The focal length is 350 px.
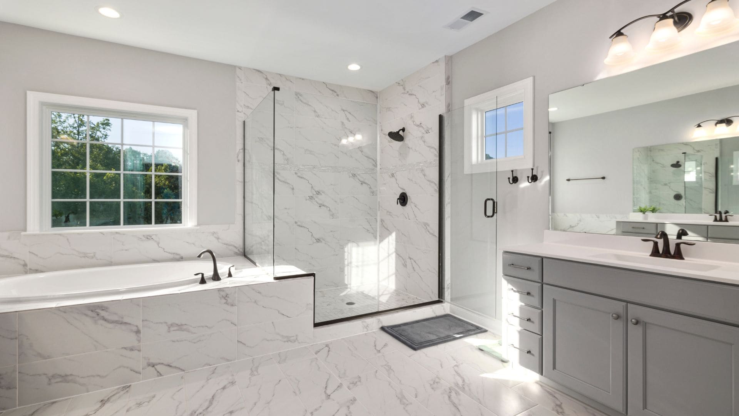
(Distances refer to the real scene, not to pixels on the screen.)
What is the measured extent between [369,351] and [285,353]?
2.07 feet

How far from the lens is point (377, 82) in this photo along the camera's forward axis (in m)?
4.22

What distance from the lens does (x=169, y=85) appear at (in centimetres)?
340

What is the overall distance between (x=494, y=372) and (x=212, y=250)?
2815 mm

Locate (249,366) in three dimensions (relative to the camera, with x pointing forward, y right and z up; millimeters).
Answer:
(2438, -841, -1105)

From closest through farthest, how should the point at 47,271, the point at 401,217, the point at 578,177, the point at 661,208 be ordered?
the point at 661,208, the point at 578,177, the point at 47,271, the point at 401,217

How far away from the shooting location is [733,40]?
5.72 ft

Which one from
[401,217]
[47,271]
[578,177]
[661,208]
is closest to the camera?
[661,208]

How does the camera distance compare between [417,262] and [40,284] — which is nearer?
[40,284]

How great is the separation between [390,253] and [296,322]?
1.48m

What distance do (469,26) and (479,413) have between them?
282 cm

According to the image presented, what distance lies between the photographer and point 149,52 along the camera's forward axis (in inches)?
130

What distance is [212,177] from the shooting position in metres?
3.60

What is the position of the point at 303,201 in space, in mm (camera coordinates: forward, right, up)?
(3084, -584, 56)

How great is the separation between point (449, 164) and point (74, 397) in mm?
3248

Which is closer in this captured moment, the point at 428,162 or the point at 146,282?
the point at 146,282

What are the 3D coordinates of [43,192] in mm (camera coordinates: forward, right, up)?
(2982, -2788, 130)

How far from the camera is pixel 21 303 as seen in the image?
2.07 m

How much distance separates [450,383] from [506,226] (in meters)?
1.36

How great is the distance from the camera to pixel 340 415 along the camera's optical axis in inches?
74.1

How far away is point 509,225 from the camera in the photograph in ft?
9.57

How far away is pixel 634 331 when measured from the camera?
1.67 metres

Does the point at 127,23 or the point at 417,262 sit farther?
the point at 417,262
